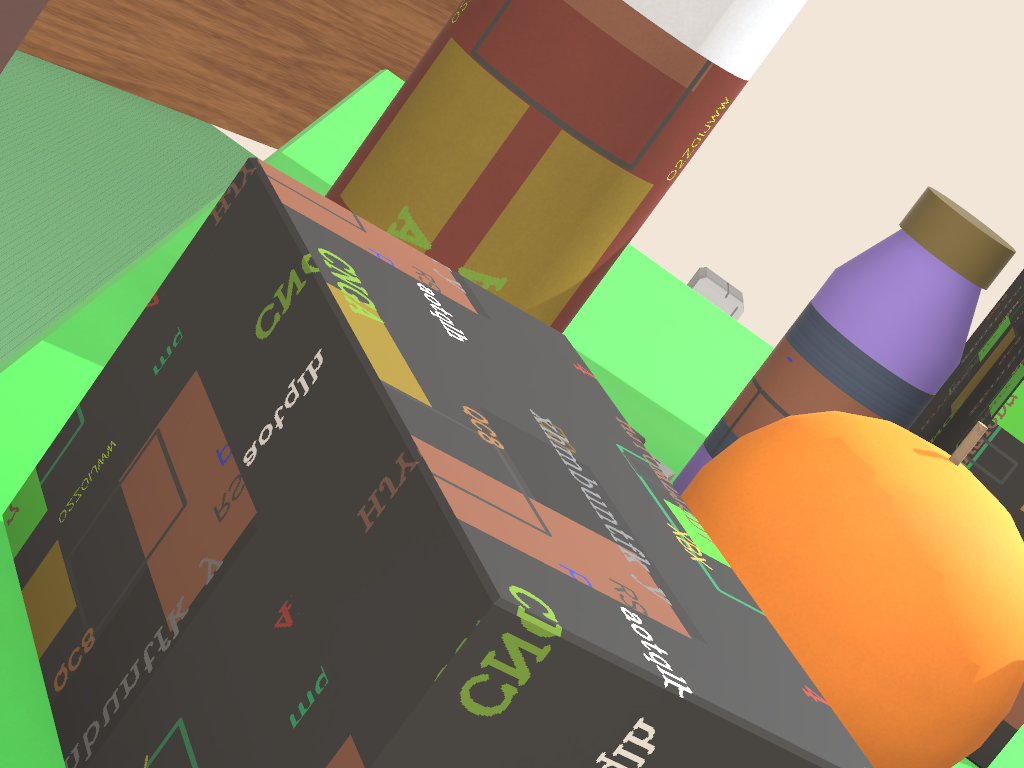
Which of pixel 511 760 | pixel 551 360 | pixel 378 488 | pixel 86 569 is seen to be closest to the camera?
pixel 511 760

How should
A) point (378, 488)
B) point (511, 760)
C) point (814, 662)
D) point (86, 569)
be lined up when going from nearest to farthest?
point (511, 760) < point (378, 488) < point (86, 569) < point (814, 662)

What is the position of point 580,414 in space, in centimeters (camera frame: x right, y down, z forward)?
(1.0, 0.5, 38.3)

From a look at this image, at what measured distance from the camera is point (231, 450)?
35.3cm

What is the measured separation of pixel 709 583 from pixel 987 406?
34.2 cm

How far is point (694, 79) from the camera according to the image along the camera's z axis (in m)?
0.53

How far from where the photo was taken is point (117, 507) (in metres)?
0.38

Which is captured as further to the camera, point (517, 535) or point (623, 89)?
point (623, 89)

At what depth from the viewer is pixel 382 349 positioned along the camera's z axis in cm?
34.3

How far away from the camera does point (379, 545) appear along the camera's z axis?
0.31 metres

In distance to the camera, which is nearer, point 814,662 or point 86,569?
point 86,569

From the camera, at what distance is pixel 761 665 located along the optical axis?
32.8 centimetres

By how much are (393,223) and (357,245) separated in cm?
15.1

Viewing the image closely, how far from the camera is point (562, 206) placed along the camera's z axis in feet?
1.75

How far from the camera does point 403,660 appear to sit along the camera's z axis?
29.3 centimetres

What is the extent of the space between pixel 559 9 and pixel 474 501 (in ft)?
0.76

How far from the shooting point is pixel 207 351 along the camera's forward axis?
0.38 meters

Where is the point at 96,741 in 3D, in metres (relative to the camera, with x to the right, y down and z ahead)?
(-0.056, 0.049, 0.347)

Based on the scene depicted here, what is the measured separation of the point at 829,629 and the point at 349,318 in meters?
0.19

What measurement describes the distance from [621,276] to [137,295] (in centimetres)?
41.9

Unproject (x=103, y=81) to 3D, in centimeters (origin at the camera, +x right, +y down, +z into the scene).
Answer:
(-77.2, -57.2, 483.0)

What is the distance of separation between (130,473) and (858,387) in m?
0.35

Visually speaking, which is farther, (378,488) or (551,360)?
(551,360)
